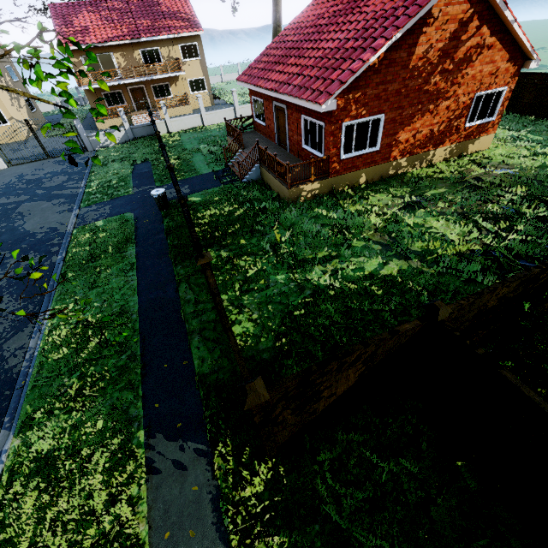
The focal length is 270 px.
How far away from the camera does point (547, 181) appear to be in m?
11.5

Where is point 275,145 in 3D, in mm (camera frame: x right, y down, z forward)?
(76, -7613, 16188)

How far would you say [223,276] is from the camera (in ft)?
29.7

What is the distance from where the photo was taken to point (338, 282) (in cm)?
816

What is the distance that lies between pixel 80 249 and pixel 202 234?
5154 mm

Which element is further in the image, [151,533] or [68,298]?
[68,298]

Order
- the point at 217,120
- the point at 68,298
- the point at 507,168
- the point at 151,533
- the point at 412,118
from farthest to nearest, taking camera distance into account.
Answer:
1. the point at 217,120
2. the point at 507,168
3. the point at 412,118
4. the point at 68,298
5. the point at 151,533

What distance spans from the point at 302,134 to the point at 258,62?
7.30 m

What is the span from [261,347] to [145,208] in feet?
33.7

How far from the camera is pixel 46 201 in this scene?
15.6m

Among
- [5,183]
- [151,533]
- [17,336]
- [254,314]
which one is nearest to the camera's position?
[151,533]

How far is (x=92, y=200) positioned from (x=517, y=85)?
2762 centimetres

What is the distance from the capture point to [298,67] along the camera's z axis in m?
12.4

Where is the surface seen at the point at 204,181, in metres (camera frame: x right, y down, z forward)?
(-3.85, -5.12, 15.11)

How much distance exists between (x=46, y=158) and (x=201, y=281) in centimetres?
2302

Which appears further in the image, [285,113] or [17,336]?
[285,113]

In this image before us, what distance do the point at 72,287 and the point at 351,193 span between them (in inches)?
457

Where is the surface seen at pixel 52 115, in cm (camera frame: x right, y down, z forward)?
(-3140, -2254, 3888)

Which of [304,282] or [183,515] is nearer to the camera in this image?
[183,515]

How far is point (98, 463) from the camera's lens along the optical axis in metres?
5.36

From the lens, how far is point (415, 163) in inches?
533

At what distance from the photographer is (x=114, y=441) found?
559 centimetres

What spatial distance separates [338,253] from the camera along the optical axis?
9.21 m
